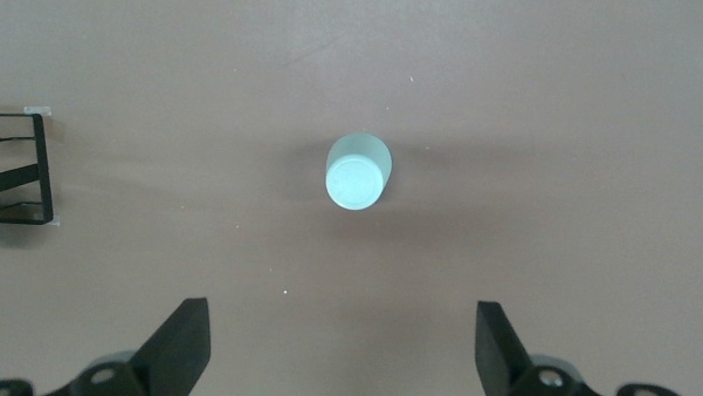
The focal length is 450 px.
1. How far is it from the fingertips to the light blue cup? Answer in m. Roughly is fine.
approx 0.28 m
